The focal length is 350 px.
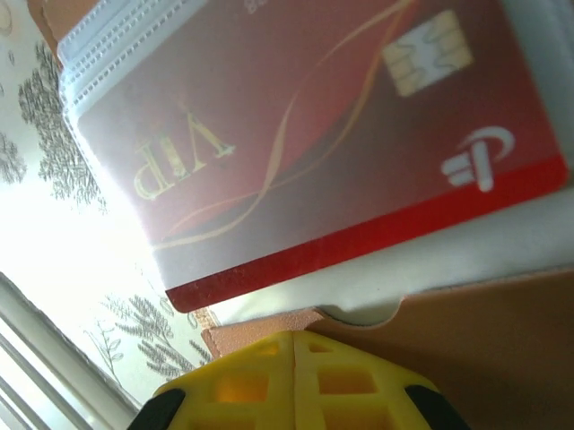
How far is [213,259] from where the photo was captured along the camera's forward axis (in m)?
0.079

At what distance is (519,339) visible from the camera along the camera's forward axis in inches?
2.63

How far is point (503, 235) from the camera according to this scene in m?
0.070

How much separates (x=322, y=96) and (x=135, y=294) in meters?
0.096

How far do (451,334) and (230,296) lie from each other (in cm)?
4.9

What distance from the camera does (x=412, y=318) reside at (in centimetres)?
7.5

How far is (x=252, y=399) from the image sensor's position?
7.2cm

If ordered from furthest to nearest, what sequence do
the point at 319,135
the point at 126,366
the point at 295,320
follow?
the point at 126,366
the point at 295,320
the point at 319,135

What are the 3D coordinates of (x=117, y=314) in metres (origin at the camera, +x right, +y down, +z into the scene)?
(-0.063, 0.037, 0.127)

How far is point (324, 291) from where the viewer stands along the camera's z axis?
8.9 cm

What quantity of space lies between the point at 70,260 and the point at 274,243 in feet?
0.321

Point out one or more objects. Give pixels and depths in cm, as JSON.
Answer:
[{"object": "credit card", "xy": [313, 161], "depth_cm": 6.4}]

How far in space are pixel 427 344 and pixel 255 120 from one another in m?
0.059

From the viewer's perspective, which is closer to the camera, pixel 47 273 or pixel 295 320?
pixel 295 320

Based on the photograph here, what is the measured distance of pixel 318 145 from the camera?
0.062 m

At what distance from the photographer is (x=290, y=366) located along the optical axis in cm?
7.0

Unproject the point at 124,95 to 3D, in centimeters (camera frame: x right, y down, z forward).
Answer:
(-3.7, -2.6, 7.7)

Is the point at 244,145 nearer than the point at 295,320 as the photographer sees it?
Yes
